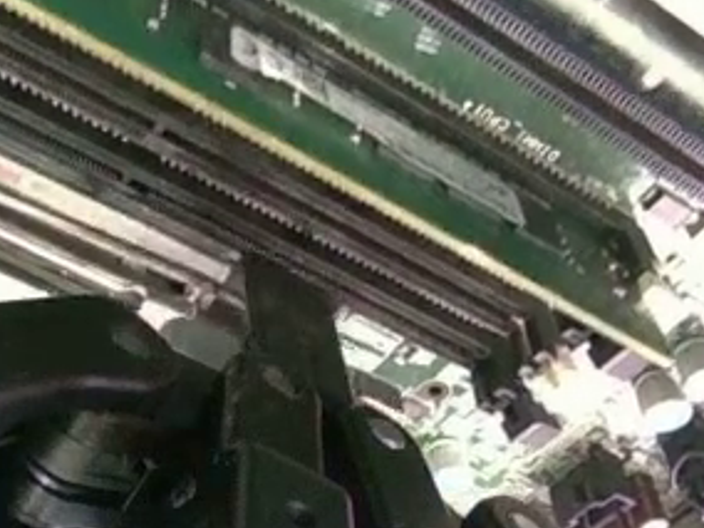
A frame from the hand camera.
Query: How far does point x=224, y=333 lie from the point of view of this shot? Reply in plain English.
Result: Relative to the camera, point x=224, y=333 sits at a depth of 14.2 centimeters.
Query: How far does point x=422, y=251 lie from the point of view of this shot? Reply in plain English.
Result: Relative to the camera, point x=422, y=251 sits at a depth of 16.3 centimeters.
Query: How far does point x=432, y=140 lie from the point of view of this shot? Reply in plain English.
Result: Relative to the camera, point x=432, y=140 sits at a depth of 14.5 centimeters.
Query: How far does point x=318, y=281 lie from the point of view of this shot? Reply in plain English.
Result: Relative to the camera, point x=318, y=281 sits at a depth of 16.9 centimeters.
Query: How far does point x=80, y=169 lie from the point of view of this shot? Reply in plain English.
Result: Relative to the camera, point x=80, y=169 sits at a depth of 15.2 centimeters.
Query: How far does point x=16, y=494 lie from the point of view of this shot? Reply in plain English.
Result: Relative to the camera, point x=16, y=494 sits at a depth of 10.4 centimeters.
